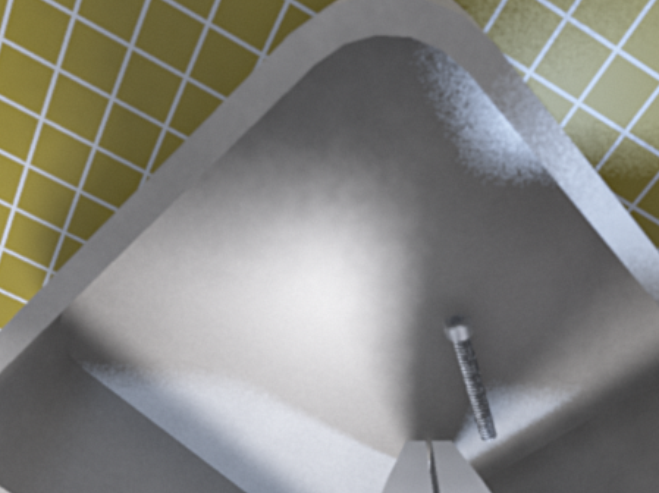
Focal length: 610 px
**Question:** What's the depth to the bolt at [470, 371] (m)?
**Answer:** Its depth is about 0.099 metres.

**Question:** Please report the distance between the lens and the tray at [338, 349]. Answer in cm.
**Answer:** 10.4 centimetres, roughly.

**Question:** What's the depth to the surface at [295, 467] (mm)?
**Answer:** 117 millimetres or so.

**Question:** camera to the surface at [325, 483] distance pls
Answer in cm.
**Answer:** Maybe 11.8 centimetres.

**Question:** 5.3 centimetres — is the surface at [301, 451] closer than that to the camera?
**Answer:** no

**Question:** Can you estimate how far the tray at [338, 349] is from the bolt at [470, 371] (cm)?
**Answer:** My estimate is 2.2 centimetres.

